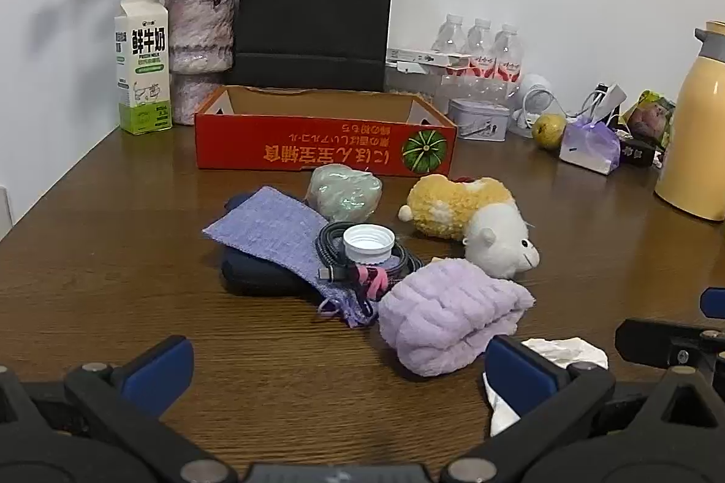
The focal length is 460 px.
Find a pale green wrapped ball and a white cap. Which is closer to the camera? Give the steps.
Pale green wrapped ball: pixel (344, 192), depth ≈ 40.4 cm
White cap: pixel (368, 245), depth ≈ 35.8 cm
Compare the depths: 35.8 < 40.4
Answer: white cap
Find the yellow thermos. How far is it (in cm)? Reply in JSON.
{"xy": [710, 124], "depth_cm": 51.6}
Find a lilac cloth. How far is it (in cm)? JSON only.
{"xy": [269, 228], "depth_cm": 34.8}
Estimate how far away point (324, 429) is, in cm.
22.7
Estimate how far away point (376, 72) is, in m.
0.75
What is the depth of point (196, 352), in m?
0.27
